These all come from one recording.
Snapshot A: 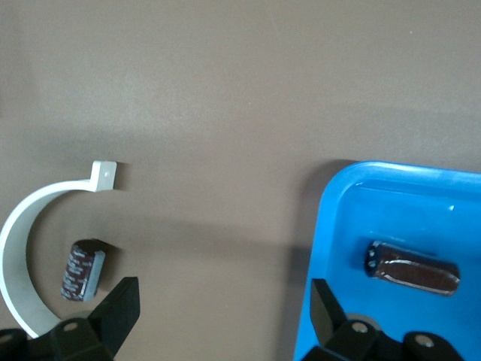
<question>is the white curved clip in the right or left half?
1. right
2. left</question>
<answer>2. left</answer>
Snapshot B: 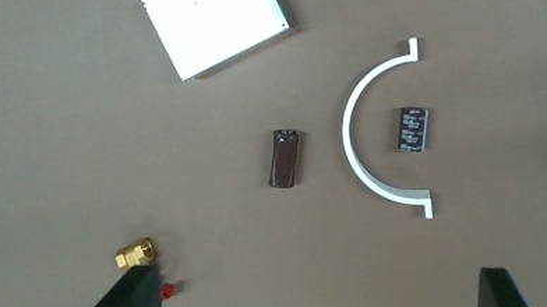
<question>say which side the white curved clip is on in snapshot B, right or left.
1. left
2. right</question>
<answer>2. right</answer>
